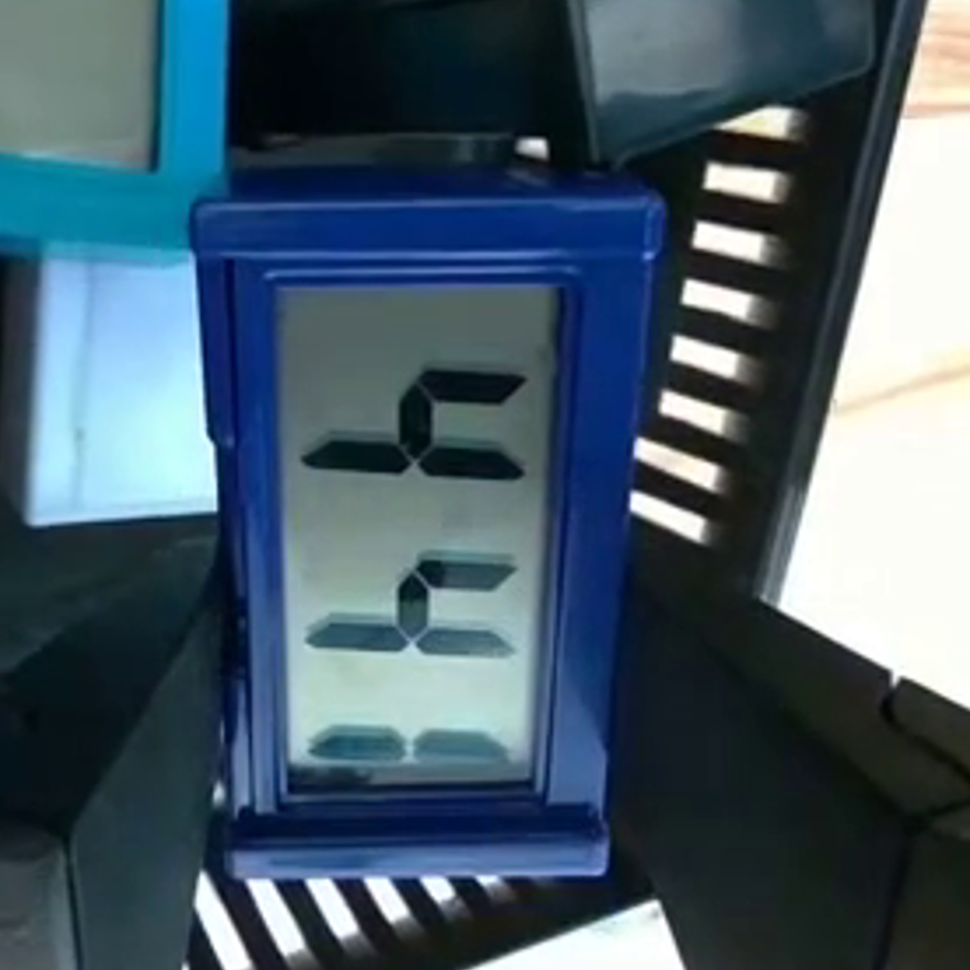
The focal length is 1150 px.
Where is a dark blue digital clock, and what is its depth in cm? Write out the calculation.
Pixel: (425, 295)
Edges: (225, 521), (628, 521)
Apparent size = 628 - 225 = 403 px
Real size ≈ 3.4 cm
Distance = focal length × real size / apparent size = 1150 × 3.4 / 403 = 9.7 cm
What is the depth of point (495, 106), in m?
0.101
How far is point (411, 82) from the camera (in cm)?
11.1
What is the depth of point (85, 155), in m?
0.110
